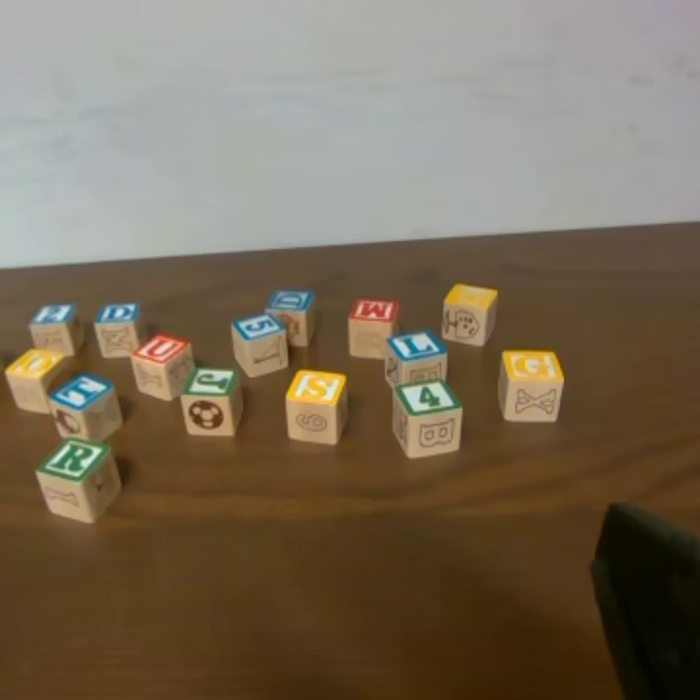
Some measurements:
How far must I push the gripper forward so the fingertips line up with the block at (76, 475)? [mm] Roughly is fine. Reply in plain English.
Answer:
Along the tool axis, the block at (76, 475) sits beyond the tool tip by 192 mm.
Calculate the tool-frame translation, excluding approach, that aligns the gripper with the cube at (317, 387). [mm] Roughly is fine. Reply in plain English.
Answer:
The sideways and vertical offset from the gripper's axis to the cube at (317, 387) is 33 mm right and 101 mm down.
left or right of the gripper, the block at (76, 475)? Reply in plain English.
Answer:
The block at (76, 475) lies to the gripper's left.
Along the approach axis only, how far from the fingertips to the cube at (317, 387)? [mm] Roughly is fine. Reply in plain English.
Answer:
To be level with the cube at (317, 387), the gripper must still advance 249 mm.
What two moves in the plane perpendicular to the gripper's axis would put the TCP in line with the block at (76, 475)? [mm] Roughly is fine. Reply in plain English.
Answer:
The alignment correction needed for the block at (76, 475) in gripper coordinates is 94 mm left and 121 mm down.
